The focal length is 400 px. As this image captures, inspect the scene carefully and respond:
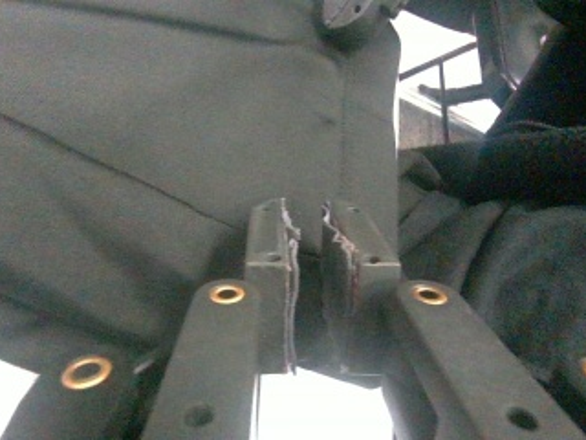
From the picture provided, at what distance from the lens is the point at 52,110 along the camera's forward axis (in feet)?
0.307

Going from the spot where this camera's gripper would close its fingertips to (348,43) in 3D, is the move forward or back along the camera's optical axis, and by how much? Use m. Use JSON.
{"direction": "forward", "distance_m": 0.071}

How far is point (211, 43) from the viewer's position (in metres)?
0.154

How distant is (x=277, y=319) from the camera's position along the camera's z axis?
0.261ft

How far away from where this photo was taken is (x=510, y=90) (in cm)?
70.2

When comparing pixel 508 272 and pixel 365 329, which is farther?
pixel 508 272

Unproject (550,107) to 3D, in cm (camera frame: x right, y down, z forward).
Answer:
(17.4, -7.6, 28.0)

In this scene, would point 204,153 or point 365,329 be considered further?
point 204,153

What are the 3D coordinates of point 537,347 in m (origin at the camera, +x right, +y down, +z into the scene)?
(0.100, 0.052, 0.168)

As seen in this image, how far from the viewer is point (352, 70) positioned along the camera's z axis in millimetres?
186

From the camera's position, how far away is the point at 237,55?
16.0 cm

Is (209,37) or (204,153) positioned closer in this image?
(204,153)

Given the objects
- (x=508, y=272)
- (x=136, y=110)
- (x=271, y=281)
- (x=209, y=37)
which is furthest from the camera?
(x=508, y=272)

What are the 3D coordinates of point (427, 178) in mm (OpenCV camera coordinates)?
(84, -26, 256)

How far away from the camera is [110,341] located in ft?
0.286

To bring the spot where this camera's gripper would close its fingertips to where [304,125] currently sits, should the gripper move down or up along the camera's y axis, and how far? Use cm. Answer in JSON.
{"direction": "up", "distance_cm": 4.5}

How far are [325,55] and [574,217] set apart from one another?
145 millimetres

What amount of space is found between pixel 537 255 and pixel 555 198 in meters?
0.046

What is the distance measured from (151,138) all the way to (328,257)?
6.0 centimetres

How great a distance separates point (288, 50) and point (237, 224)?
0.317ft

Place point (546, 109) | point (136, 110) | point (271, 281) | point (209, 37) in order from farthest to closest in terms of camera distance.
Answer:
point (546, 109) → point (209, 37) → point (136, 110) → point (271, 281)

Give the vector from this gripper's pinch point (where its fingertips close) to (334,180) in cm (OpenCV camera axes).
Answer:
(1.3, -2.2, 3.7)

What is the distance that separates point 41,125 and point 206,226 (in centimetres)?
4.7

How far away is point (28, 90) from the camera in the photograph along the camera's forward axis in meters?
0.093

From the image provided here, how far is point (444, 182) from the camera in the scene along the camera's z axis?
0.259 m

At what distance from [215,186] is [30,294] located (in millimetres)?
55

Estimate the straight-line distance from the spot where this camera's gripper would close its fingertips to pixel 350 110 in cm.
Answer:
8.5
